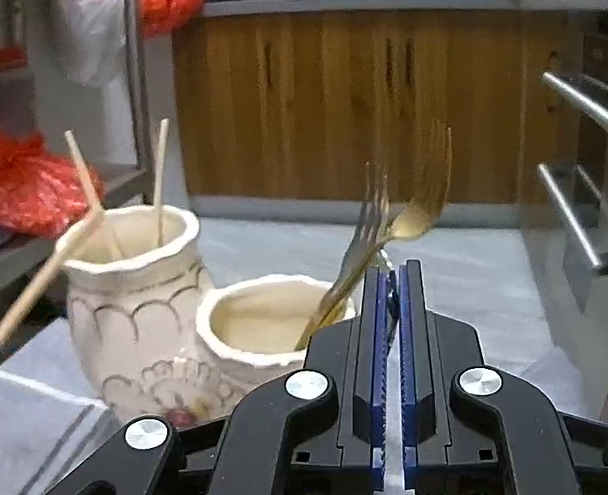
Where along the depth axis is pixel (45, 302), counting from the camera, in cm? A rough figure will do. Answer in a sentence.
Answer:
In camera coordinates, pixel (45, 302) has a depth of 94 cm.
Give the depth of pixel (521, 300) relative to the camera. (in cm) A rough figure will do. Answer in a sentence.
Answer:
Looking through the camera, pixel (521, 300) is about 129 cm away.
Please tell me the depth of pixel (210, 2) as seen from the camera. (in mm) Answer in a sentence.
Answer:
Along the camera's viewing axis, pixel (210, 2) is 1567 mm out.
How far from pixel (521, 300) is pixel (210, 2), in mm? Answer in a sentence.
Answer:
A string stretched from pixel (210, 2) to pixel (521, 300) would measure 1335 mm.
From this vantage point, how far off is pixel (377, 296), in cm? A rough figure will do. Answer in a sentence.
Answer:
In camera coordinates, pixel (377, 296) has a depth of 11 cm.
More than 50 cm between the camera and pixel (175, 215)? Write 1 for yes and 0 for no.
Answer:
0
